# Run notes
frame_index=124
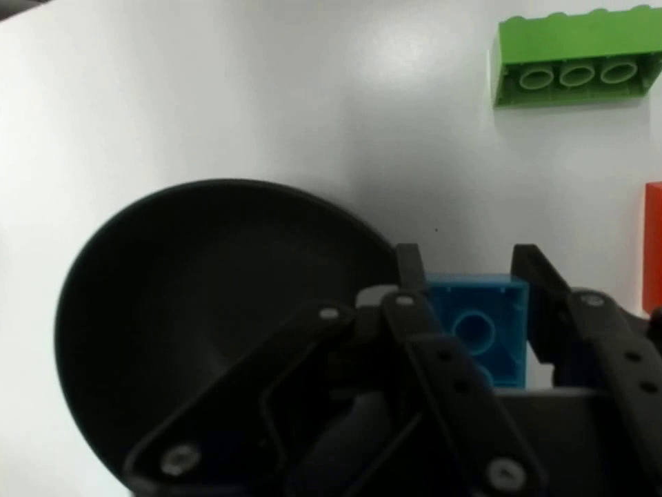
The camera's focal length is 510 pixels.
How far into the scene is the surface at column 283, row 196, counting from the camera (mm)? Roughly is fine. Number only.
202
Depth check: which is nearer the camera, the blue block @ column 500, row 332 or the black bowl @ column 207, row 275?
blue block
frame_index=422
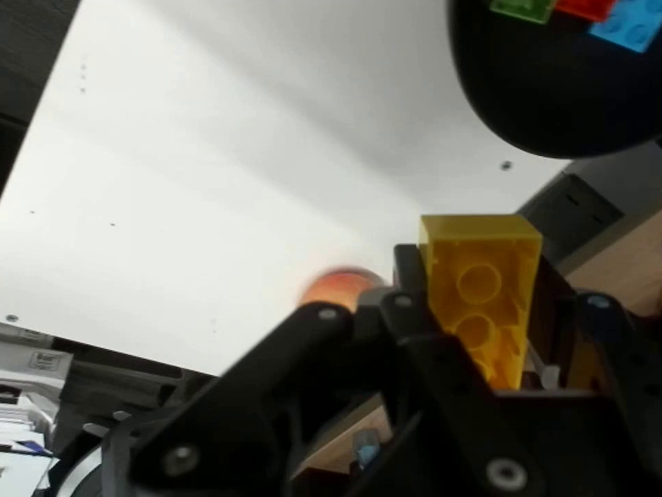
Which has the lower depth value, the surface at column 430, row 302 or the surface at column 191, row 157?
surface at column 430, row 302
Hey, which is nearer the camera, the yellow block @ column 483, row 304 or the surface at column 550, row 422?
surface at column 550, row 422
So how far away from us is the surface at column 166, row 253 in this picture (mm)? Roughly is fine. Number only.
352
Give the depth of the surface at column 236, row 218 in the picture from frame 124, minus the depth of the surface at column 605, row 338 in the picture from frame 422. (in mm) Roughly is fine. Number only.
137
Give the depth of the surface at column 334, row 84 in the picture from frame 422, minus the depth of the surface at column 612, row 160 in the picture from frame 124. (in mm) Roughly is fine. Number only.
61
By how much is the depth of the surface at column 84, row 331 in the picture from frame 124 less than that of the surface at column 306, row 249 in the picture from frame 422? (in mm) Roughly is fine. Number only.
130
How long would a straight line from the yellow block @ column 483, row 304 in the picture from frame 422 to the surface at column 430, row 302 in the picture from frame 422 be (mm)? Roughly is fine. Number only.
17
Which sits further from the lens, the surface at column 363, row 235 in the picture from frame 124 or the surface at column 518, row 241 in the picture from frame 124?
surface at column 518, row 241 in the picture from frame 124
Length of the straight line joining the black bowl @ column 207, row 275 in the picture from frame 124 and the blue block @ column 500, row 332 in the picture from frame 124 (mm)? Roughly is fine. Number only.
154
